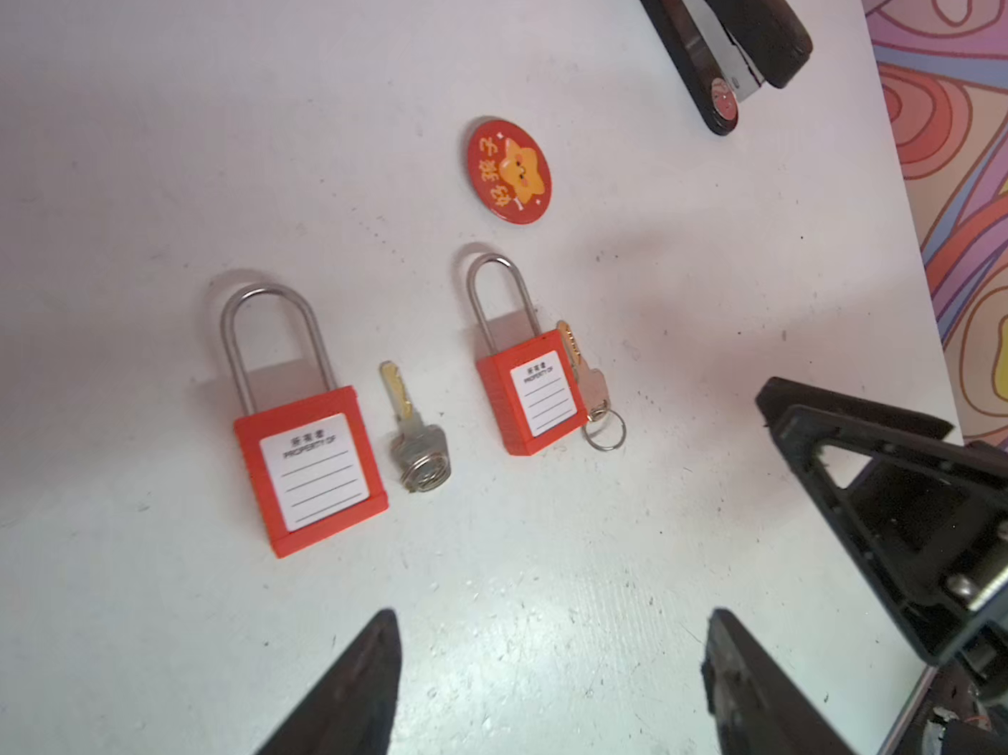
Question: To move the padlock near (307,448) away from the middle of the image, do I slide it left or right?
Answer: left

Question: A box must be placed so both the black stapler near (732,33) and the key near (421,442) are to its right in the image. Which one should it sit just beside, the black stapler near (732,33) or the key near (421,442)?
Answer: the key

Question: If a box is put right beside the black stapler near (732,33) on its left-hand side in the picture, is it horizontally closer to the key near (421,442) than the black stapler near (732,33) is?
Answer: yes

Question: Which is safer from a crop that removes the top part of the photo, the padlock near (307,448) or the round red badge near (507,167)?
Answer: the padlock

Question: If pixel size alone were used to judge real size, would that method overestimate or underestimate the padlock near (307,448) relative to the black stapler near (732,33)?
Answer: overestimate

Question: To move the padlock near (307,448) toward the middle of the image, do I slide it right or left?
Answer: right

